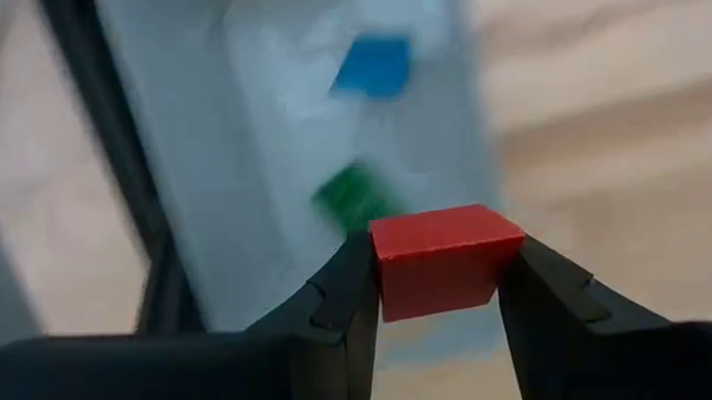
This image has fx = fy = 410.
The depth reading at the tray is 242mm.
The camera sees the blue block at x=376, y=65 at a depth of 222mm.
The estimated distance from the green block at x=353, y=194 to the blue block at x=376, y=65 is 75mm.
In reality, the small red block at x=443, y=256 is 30mm wide.
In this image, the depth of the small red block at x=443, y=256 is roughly 85mm.
